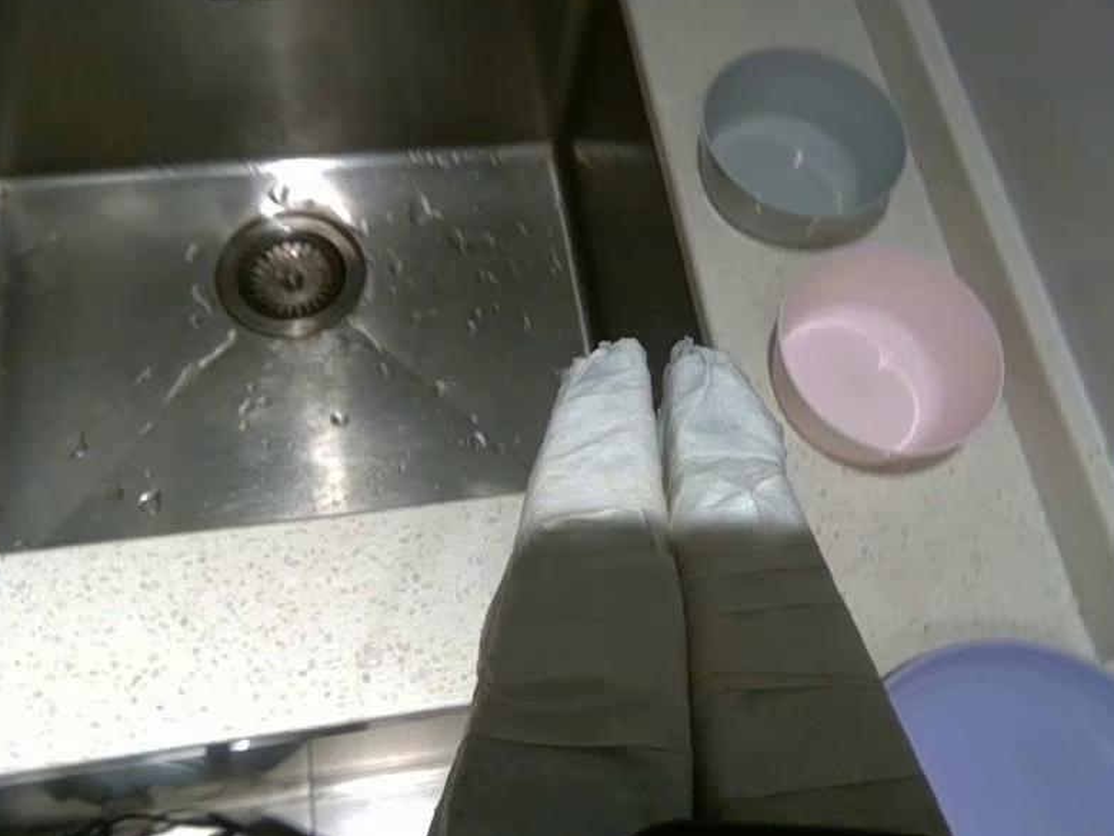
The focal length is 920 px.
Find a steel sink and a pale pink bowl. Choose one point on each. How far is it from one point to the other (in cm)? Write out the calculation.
Steel sink: pixel (273, 346), depth ≈ 72.7 cm
Pale pink bowl: pixel (886, 353), depth ≈ 52.4 cm
Gap in the image plane ≈ 41.4 cm
Depth gap = 72.7 − 52.4 = 20.3 cm
Straight-line distance = √(gap in the image plane² + depth gap²) = √(41.4² + 20.3²) = 46.1 cm
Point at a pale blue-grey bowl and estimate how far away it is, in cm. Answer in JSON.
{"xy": [803, 146], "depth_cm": 56.6}
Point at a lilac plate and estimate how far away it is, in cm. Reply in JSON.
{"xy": [1067, 788], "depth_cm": 42.5}
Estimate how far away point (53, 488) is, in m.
0.67
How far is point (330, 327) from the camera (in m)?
0.74
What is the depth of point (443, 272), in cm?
76.7
